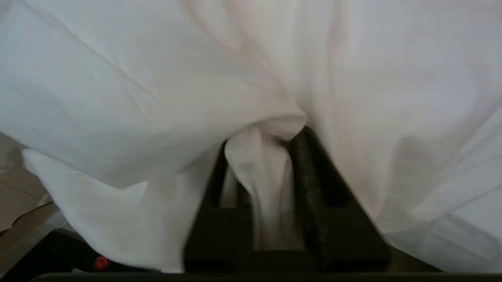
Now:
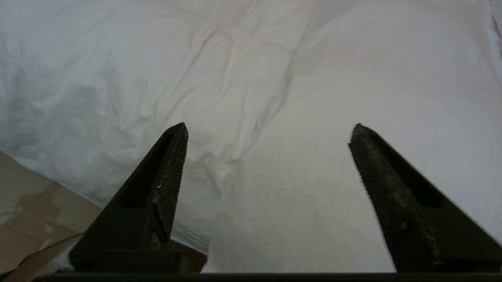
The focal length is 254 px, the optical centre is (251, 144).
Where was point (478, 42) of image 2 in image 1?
out of view
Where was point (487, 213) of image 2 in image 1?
out of view
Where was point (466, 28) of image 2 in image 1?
out of view
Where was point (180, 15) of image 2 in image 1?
out of view
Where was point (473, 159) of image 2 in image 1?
out of view
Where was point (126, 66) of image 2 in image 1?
out of view
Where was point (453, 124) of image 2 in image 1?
out of view
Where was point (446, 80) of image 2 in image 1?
out of view
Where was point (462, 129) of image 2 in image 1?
out of view
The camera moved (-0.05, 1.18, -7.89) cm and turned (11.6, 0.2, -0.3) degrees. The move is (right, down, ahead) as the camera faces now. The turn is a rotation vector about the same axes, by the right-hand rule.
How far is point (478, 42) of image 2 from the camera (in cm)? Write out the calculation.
Same point in image 1: out of view, so can't triangulate
Estimated depth ≈ 51.3 cm
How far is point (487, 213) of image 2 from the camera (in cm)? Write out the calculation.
Same point in image 1: out of view, so can't triangulate
Estimated depth ≈ 36.3 cm
